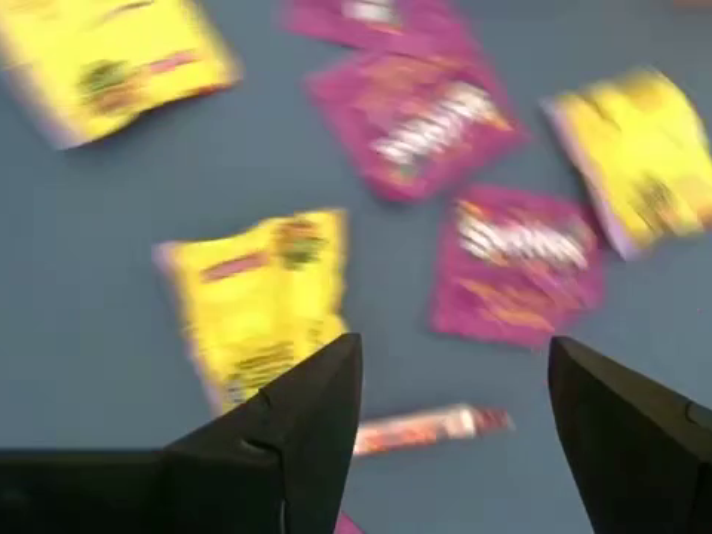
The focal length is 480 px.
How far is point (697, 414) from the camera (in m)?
0.070
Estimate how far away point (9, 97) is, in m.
0.197
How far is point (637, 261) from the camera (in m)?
0.242
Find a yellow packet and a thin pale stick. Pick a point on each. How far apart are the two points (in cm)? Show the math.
Yellow packet: at (258, 303), depth: about 19.1 cm
Thin pale stick: at (416, 430), depth: about 20.3 cm
Offset across the image: about 8.3 cm
Depth offset = 20.3 - 19.1 = 1.2 cm
Straight-line distance = sqrt(offset across the image^2 + depth offset^2) = sqrt(8.3^2 + 1.2^2) = 8.4 cm
